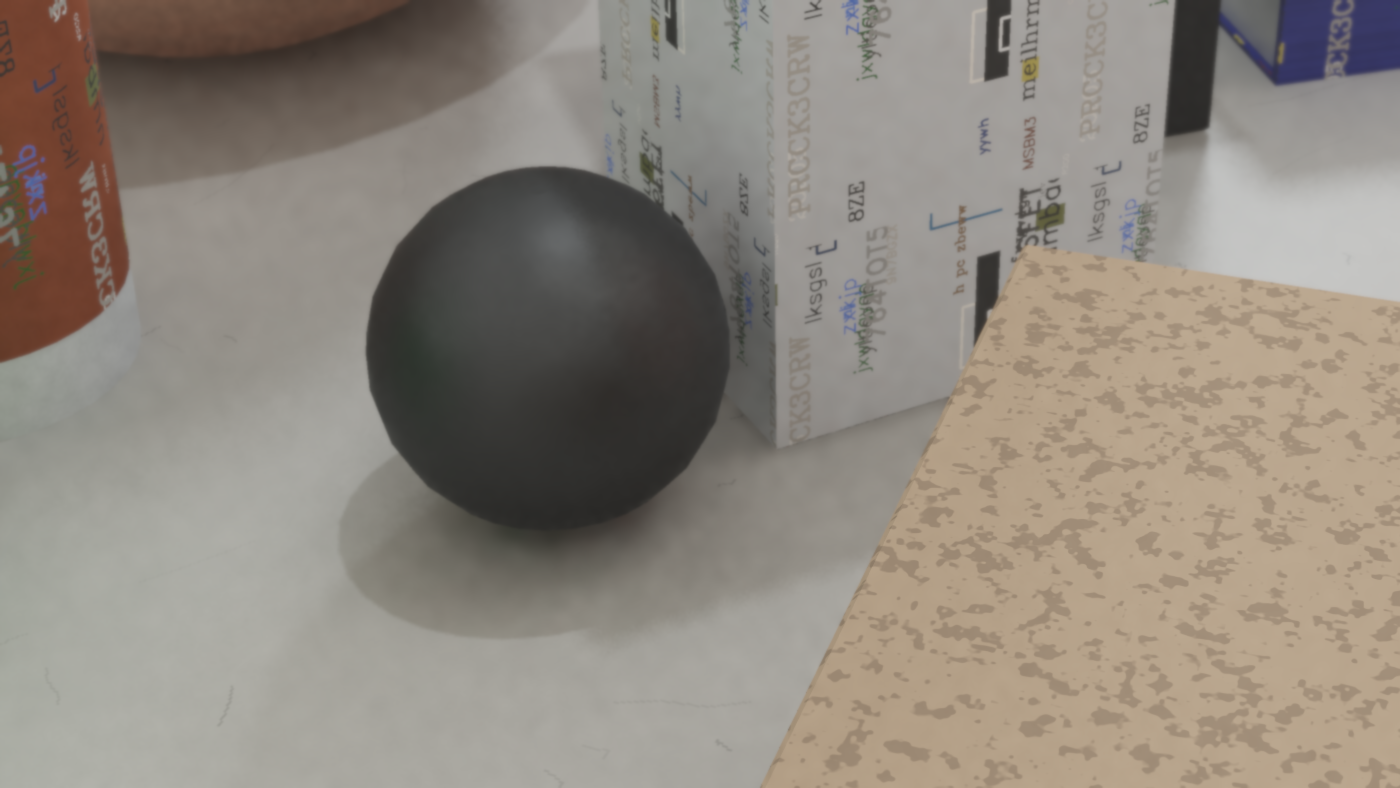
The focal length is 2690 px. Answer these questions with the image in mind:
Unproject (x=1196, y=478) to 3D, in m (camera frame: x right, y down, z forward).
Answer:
(0.055, 0.009, 0.296)

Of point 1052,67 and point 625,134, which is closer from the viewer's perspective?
point 1052,67

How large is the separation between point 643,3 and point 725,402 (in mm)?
69

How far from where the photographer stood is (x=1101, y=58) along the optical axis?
17.07 inches

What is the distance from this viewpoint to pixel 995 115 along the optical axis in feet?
1.409

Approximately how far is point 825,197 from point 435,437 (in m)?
0.073

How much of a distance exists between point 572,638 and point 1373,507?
149 mm

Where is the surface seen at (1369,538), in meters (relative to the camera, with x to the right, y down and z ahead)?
(0.071, 0.015, 0.286)

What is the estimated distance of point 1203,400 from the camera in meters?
0.309

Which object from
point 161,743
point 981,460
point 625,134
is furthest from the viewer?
point 625,134

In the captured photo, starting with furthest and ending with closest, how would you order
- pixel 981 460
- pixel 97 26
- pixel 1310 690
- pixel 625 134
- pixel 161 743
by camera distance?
1. pixel 97 26
2. pixel 625 134
3. pixel 161 743
4. pixel 981 460
5. pixel 1310 690

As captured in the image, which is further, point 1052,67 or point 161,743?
point 1052,67

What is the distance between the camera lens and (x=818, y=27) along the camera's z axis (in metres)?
0.405

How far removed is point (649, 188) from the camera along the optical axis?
46.4cm

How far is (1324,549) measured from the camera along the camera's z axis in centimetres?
28.5

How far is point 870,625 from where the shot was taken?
276mm

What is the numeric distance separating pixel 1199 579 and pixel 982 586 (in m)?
0.023

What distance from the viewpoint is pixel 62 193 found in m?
0.440

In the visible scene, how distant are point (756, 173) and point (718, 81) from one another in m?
0.016

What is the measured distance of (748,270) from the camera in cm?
43.5

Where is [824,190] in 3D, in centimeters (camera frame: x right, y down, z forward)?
(2.0, -3.2, 42.1)

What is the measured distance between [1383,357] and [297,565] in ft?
0.595
